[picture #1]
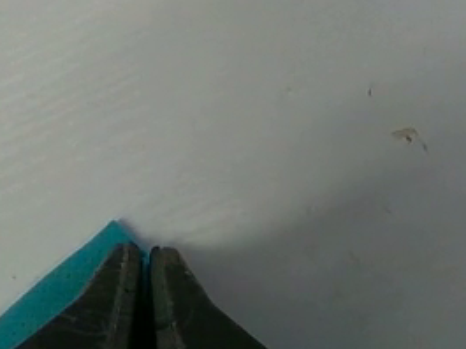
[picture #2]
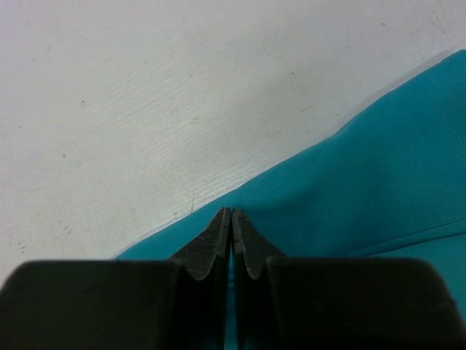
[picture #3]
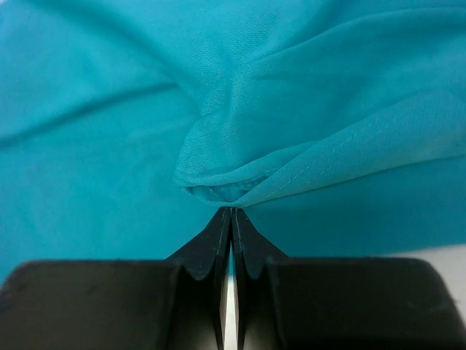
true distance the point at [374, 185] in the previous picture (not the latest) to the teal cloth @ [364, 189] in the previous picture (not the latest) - 5 millimetres
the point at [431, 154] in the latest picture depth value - 150 millimetres
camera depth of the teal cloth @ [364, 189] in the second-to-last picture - 153 millimetres
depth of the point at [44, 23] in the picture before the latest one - 214 millimetres
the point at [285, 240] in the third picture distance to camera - 162 millimetres
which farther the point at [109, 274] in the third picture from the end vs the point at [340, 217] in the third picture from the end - The point at [340, 217] in the third picture from the end
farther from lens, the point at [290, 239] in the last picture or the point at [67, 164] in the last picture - The point at [67, 164] in the last picture
